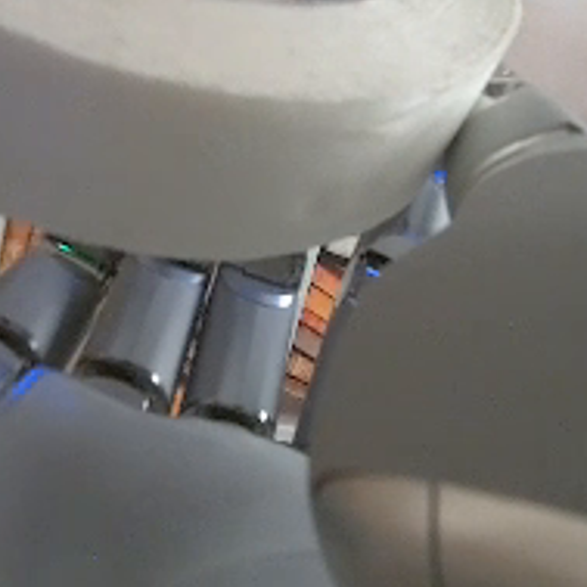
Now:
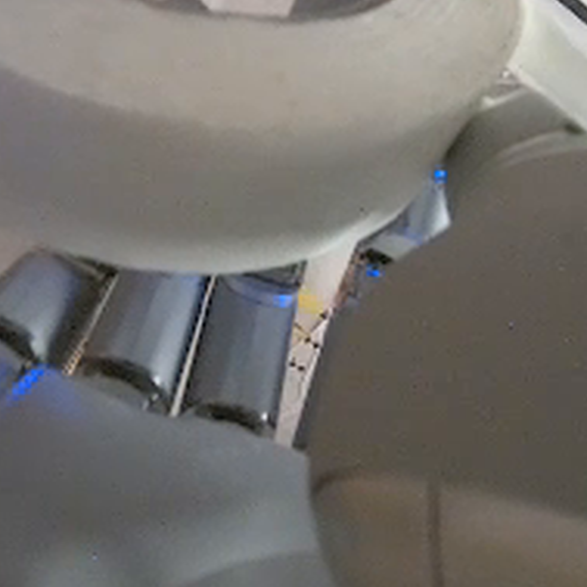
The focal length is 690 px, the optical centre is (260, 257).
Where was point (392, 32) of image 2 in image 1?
moved
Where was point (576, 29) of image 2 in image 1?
out of view
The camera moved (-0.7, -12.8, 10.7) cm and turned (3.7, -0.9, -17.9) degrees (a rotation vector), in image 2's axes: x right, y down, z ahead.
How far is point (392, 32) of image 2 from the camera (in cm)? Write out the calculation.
Match in image 1: it moved, so can't triangulate
Estimated depth ≈ 9.0 cm
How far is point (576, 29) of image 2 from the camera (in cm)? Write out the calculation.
Match in image 1: out of view, so can't triangulate
Estimated depth ≈ 52.2 cm
